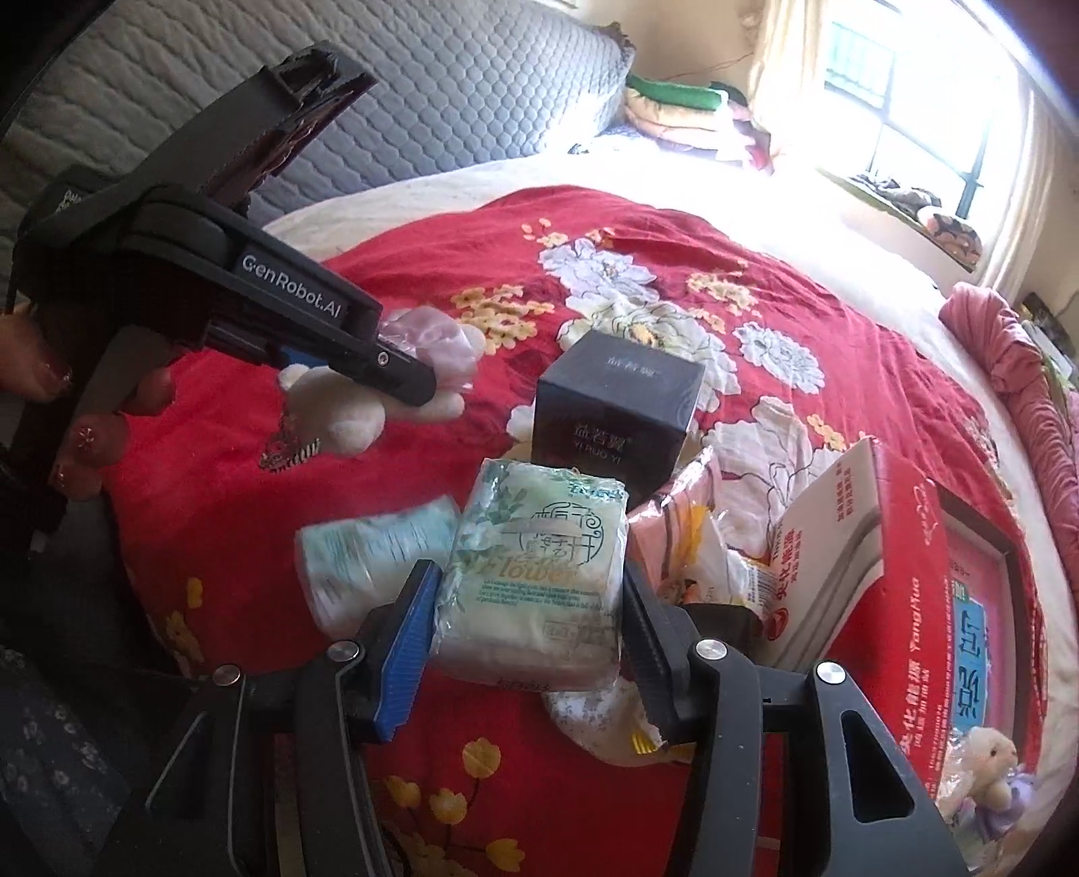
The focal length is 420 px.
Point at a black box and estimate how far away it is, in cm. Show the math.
Pixel: (616, 403)
Endpoints: (537, 392), (683, 441)
Span in pixels = sqrt((683 - 537)^2 + (441 - 392)^2) = 154 px
True span ≈ 7.2 cm
Distance = focal length * true span / span in pixels = 420 * 7.2 / 154 = 19.6 cm
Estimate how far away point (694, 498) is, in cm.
18.4
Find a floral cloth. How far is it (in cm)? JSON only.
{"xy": [541, 266], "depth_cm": 40.9}
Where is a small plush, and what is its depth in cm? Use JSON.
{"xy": [331, 415], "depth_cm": 14.5}
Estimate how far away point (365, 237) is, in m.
0.429
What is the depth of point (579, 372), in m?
0.200
